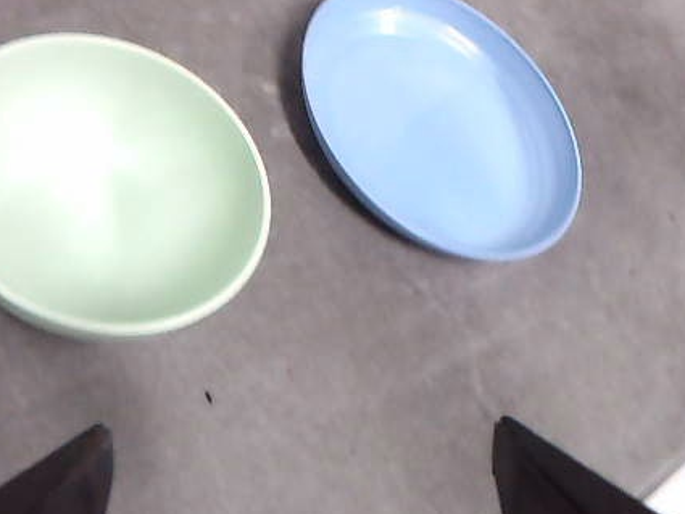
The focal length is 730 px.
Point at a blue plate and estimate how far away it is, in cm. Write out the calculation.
Position in the image: (442, 124)
Endpoints: (321, 4), (555, 239)
Span in pixels = √((555 - 321)² + (239 - 4)²) = 332 px
Physical span ≈ 20.1 cm
Distance = focal length × physical span / span in pixels = 730 × 20.1 / 332 = 44.2 cm
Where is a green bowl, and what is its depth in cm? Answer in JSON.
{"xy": [94, 181], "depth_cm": 34.6}
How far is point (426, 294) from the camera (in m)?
0.414
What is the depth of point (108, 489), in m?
0.123
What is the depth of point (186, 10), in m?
0.427
